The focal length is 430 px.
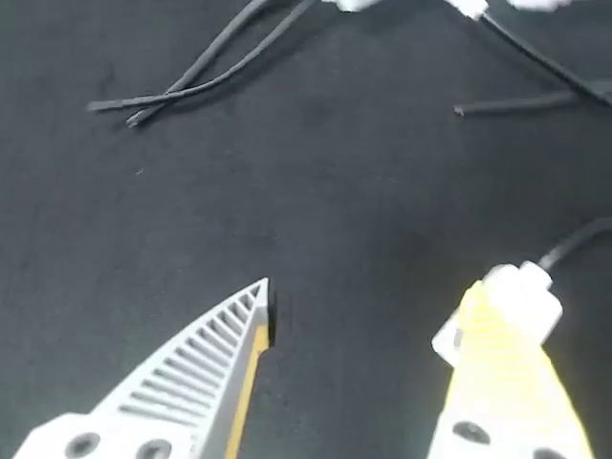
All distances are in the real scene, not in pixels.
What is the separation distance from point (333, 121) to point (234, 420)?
0.154 meters

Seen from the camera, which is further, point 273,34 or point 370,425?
point 273,34

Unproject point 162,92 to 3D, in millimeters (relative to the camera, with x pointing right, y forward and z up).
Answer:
(-67, 219, 66)

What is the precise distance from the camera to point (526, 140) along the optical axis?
20.9 cm

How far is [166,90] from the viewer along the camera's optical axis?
0.718ft

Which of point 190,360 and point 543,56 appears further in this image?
point 543,56

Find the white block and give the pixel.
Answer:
(520,291)

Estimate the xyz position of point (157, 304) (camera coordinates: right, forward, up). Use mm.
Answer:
(-66, 206, -38)

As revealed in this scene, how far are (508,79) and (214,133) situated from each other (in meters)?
0.146

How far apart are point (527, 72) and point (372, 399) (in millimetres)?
173

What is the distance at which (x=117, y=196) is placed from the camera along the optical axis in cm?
21.3

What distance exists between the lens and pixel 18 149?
0.715ft

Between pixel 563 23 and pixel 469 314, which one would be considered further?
pixel 563 23

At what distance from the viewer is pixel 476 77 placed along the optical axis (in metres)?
0.214

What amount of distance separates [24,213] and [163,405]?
173 mm

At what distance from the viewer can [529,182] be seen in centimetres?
20.7

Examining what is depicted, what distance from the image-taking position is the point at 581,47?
0.700 ft

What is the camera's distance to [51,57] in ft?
0.732
